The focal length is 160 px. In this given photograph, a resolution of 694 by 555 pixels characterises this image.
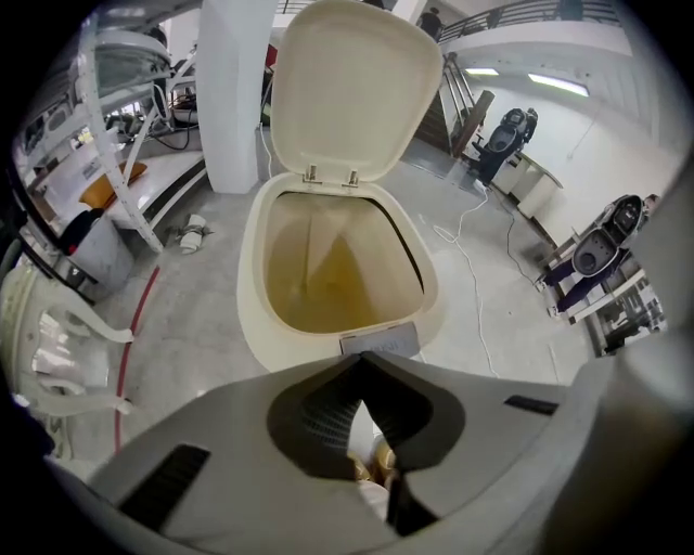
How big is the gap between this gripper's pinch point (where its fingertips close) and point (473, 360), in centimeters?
72.6

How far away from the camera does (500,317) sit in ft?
2.390

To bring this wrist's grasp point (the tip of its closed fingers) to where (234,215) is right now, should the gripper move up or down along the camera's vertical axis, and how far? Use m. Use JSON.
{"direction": "up", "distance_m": 0.309}

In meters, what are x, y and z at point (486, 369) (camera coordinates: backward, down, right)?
(-0.543, 0.417, 0.575)

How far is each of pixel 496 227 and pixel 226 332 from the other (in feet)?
6.011

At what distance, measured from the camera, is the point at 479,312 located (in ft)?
2.291

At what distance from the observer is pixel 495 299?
788 mm

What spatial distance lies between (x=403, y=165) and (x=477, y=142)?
3.119 meters

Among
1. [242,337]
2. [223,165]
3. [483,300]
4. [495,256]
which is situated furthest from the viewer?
[495,256]

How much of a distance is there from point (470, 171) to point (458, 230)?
101.7 cm

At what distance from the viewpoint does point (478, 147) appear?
2.035 metres

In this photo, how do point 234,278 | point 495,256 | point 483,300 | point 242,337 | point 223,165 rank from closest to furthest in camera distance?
1. point 242,337
2. point 234,278
3. point 223,165
4. point 483,300
5. point 495,256

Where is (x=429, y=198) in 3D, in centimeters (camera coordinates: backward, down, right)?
(-93.7, -47.8, 47.7)

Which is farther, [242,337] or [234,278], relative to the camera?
[234,278]

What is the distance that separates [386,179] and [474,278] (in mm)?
754

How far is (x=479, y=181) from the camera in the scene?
1266 millimetres

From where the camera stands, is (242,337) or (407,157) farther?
(407,157)

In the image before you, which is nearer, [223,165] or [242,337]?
[242,337]

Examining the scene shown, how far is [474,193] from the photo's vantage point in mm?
887

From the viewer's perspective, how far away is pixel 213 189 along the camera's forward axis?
62.3cm

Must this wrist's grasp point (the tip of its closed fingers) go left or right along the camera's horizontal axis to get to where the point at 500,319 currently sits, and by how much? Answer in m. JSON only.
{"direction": "right", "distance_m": 0.803}

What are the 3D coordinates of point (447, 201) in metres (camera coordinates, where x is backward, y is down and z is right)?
(-0.947, -0.482, 0.609)

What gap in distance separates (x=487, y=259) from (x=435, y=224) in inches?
18.87

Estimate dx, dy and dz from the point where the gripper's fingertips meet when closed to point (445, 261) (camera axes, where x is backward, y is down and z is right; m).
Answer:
(-0.706, -0.119, 0.477)

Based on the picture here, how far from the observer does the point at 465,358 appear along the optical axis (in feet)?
1.800

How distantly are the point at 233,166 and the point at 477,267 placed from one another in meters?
1.440

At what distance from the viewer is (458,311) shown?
661 mm
